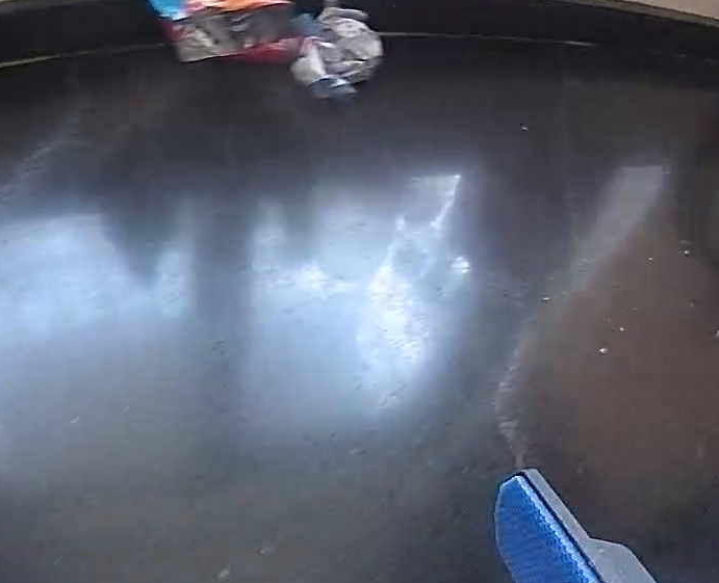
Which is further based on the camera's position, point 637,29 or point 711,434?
point 637,29

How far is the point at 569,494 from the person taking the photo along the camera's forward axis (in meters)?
0.250

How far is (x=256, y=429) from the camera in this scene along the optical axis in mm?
240

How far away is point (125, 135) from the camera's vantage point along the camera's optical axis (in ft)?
1.068

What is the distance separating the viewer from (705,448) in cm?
27.8

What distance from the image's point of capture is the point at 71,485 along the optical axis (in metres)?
0.210

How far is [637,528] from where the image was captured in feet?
0.808

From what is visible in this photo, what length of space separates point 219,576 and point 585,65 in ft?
1.491

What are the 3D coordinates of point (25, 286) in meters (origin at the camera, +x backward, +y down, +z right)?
(-0.256, -0.003, -0.147)

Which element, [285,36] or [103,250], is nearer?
[103,250]

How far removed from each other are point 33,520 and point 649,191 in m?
0.392

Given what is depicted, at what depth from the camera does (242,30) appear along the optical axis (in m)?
0.347

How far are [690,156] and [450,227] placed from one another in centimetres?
24.0

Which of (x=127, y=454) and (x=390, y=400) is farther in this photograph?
(x=390, y=400)

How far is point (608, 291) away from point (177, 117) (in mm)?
254

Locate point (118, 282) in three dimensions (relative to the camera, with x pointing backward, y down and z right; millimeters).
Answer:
(-268, -4, -106)

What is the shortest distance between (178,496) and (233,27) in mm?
261

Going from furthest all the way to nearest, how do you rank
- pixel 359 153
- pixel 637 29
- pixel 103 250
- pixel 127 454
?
pixel 637 29 > pixel 359 153 > pixel 103 250 > pixel 127 454

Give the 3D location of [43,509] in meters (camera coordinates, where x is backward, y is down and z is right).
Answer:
(-0.201, 0.080, -0.112)

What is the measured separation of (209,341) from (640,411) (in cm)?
20.3

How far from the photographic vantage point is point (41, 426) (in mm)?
220

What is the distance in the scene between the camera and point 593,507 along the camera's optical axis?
248mm

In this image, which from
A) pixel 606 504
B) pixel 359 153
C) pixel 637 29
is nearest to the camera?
pixel 606 504
